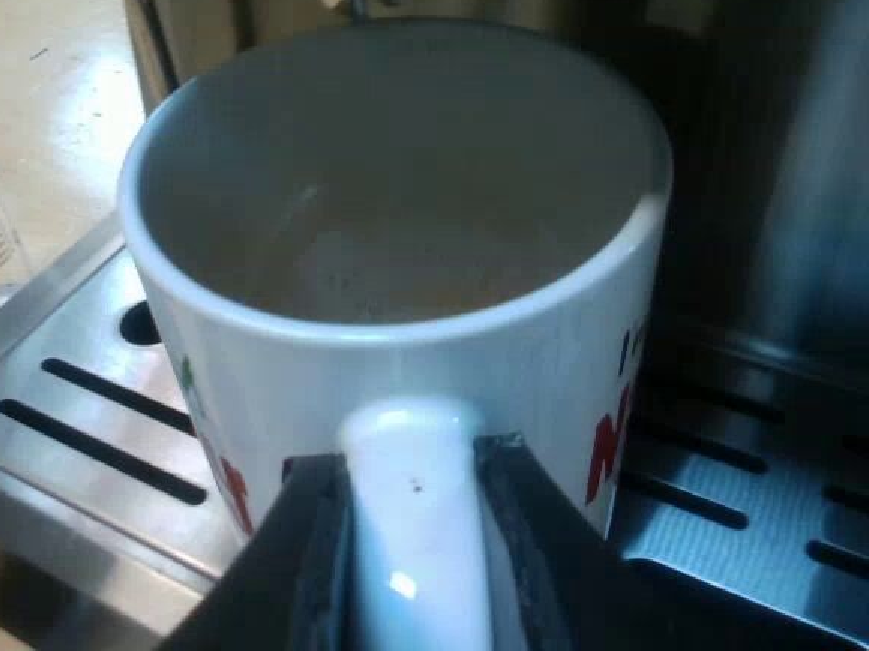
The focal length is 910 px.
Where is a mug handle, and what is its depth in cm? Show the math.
Pixel: (420, 590)
Opposite edges: (354, 528), (480, 522)
Apparent span = sqrt((480 - 354)^2 + (528 - 522)^2) = 126 px
Physical span: about 1.4 cm
Depth = focal length * physical span / apparent span = 910 * 1.4 / 126 = 10.1 cm
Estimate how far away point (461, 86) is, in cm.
16.9
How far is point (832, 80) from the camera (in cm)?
17.5
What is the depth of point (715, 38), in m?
0.180
